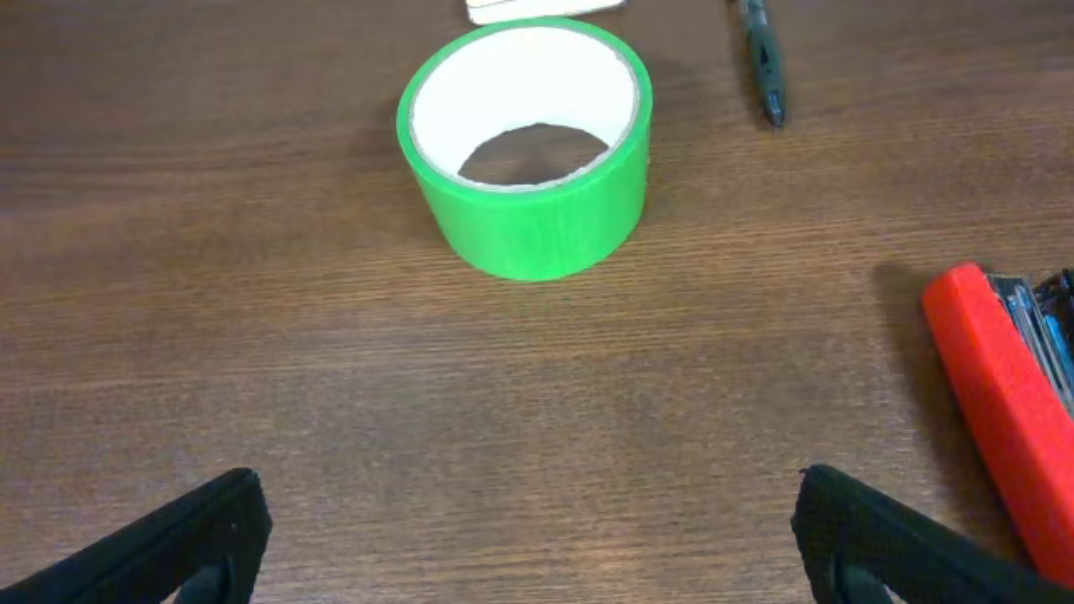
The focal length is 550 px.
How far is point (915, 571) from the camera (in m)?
0.068
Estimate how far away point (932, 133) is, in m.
0.221
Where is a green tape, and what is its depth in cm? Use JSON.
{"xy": [527, 72], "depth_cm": 22.3}
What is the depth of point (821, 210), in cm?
21.1
